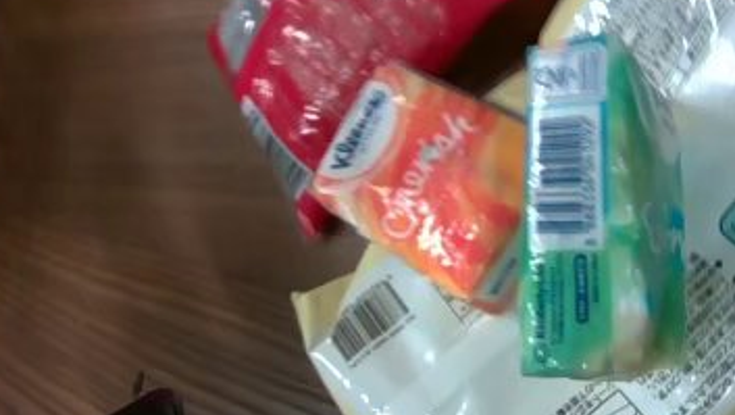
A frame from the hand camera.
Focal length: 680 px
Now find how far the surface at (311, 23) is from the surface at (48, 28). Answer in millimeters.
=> Approximately 281 mm.
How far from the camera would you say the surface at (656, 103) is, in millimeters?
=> Approximately 145 mm.
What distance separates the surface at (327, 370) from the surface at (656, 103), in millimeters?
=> Approximately 129 mm.
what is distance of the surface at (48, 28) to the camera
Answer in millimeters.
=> Approximately 454 mm.
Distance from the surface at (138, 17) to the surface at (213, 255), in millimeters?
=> Approximately 151 mm.
